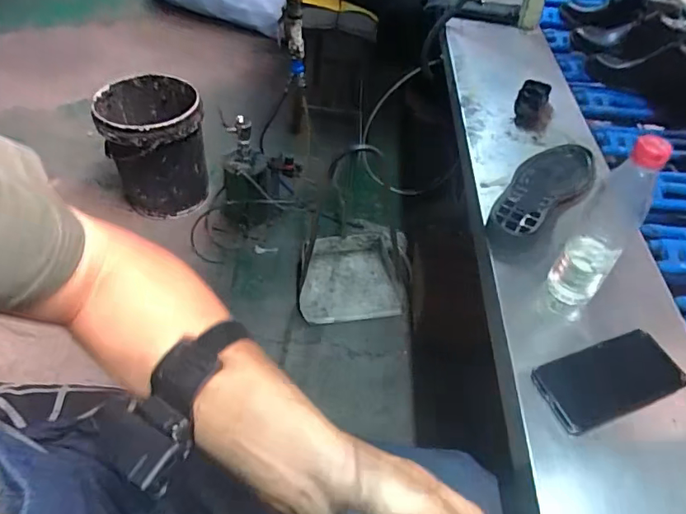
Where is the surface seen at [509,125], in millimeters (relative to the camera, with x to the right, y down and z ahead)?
(313, -247, 929)

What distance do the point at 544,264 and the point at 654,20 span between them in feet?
2.90

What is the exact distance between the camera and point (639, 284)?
0.60 metres

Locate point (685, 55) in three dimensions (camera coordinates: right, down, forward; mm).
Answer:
(718, -422, 1020)

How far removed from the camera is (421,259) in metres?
1.70

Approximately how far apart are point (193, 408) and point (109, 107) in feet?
5.94

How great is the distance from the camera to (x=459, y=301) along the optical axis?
1.57 metres

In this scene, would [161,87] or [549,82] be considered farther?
[161,87]

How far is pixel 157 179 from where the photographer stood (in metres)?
1.80

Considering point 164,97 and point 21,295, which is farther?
point 164,97

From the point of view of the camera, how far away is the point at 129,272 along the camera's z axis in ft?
1.14

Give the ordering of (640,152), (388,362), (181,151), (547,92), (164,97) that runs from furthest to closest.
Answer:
(164,97) → (181,151) → (388,362) → (547,92) → (640,152)

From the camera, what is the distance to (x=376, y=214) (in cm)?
212.4

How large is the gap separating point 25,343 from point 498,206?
607mm

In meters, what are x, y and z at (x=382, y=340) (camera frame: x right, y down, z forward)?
(0.122, 0.258, 1.535)

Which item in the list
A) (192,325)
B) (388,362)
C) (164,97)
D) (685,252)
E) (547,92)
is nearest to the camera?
(192,325)

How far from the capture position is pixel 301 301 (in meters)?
1.59

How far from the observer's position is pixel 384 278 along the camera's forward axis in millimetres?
1739

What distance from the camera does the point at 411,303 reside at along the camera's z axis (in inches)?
65.59

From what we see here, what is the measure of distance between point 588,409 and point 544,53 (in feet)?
2.93

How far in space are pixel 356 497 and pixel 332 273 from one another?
58.30 inches
